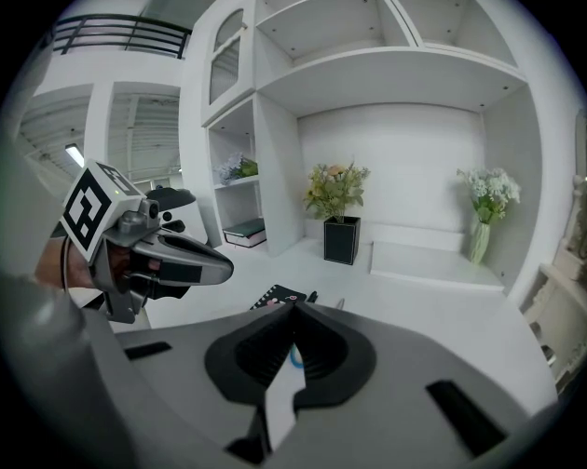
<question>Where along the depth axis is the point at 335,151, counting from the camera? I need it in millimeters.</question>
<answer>about 464mm</answer>
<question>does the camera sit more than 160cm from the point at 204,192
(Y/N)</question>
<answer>N</answer>
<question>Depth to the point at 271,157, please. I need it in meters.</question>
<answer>about 0.389m</answer>
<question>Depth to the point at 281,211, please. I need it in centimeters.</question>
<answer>about 46.7cm</answer>
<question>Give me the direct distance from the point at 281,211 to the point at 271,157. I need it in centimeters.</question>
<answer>about 17.4cm</answer>
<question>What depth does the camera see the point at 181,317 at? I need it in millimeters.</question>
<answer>about 219mm</answer>
